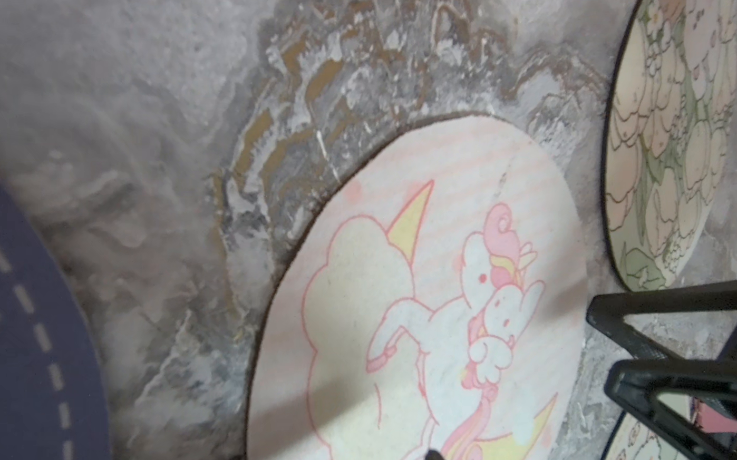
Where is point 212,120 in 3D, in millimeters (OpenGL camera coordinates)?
(-35, 22, -78)

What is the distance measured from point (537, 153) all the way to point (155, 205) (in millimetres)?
139

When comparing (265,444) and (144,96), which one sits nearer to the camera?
(144,96)

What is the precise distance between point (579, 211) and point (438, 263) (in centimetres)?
9.5

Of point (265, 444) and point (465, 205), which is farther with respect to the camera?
point (465, 205)

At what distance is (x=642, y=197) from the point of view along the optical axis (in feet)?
0.708

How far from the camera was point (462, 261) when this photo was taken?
0.131 m

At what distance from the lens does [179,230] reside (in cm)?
7.6

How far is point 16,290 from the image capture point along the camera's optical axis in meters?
0.059

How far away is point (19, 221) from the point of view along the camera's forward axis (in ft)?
0.195

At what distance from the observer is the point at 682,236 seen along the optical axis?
262 mm

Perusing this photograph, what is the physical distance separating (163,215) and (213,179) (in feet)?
0.043

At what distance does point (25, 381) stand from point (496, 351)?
0.150 m

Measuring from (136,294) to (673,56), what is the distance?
0.274m

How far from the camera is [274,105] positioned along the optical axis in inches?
3.42

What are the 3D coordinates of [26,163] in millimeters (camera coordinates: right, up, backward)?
(-62, 11, -60)

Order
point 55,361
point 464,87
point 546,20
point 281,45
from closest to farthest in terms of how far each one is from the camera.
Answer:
point 55,361 < point 281,45 < point 464,87 < point 546,20

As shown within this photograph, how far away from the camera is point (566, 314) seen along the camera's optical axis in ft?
0.590

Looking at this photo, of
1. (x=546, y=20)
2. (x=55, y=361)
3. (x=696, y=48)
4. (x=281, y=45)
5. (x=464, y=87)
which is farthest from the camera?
(x=696, y=48)

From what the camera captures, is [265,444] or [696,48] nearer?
[265,444]

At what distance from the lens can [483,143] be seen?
0.431 ft

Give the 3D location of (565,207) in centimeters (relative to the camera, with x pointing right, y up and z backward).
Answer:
(8.7, 0.8, -16.9)

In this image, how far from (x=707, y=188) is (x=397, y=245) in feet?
0.935
